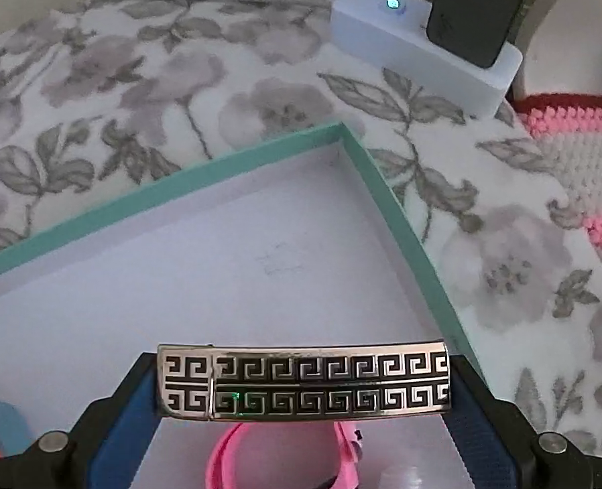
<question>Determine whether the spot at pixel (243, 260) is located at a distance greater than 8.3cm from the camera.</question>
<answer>Yes.</answer>
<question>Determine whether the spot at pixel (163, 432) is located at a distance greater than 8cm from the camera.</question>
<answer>Yes.</answer>
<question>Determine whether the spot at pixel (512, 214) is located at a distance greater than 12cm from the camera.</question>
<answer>Yes.</answer>
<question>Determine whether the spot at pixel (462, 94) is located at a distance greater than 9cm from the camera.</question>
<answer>Yes.</answer>
